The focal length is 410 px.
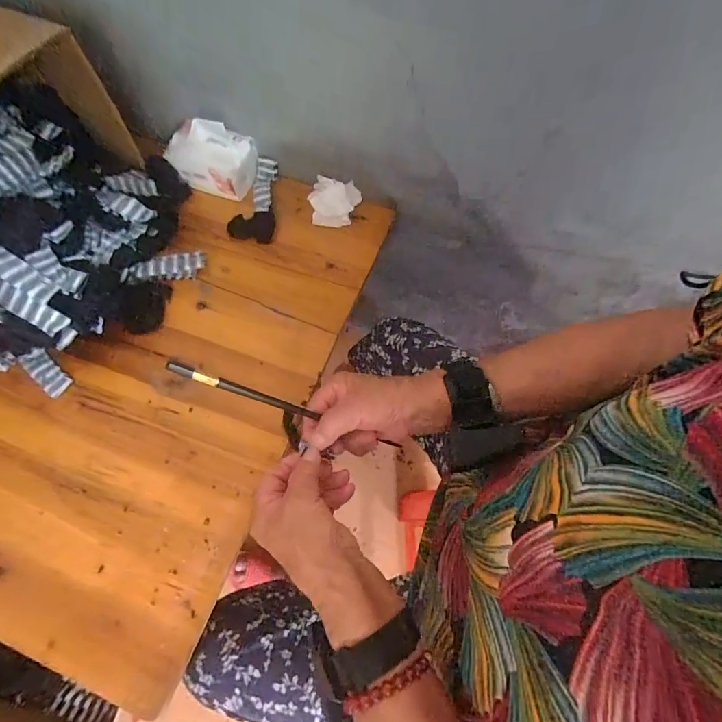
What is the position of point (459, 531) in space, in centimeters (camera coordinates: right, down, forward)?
(8.5, 14.8, 35.7)

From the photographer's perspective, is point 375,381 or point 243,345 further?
point 243,345

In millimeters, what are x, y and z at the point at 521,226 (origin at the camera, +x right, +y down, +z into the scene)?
(251, -210, 642)

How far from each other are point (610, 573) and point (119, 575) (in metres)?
0.502

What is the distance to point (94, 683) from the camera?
1.384ft

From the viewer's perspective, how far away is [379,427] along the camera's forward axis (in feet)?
1.200

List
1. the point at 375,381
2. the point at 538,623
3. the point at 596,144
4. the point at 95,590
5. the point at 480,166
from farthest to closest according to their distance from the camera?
the point at 480,166
the point at 596,144
the point at 95,590
the point at 375,381
the point at 538,623

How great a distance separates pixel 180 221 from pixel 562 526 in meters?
0.688

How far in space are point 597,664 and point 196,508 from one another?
1.473 feet

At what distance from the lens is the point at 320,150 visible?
678 millimetres

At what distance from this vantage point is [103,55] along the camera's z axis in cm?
65.5

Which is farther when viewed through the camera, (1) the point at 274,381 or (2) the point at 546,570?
(1) the point at 274,381

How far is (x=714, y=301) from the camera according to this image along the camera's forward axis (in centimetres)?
27.3

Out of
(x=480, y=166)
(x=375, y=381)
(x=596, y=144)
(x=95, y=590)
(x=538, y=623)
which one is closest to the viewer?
(x=538, y=623)

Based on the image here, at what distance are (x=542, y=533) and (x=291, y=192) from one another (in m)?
0.651

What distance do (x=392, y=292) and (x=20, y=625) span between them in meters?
0.770

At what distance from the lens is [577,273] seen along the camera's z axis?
692mm

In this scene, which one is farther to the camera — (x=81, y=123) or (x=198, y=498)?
(x=81, y=123)

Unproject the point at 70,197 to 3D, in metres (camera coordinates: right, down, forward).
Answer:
(-0.415, -0.233, 0.586)

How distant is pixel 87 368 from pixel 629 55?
2.433ft

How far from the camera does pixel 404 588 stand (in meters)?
0.470

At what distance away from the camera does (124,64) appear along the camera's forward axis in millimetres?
658

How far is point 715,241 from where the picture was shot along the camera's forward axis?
538 mm
